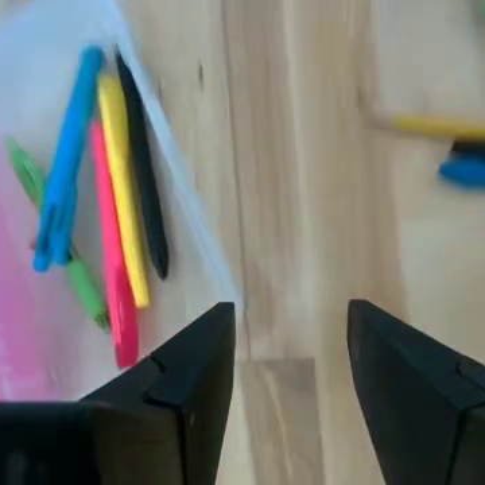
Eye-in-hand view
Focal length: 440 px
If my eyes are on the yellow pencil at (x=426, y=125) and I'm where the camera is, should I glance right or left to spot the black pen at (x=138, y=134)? left
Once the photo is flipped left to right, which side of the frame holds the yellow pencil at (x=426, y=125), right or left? left
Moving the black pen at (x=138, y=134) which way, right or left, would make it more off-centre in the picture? left
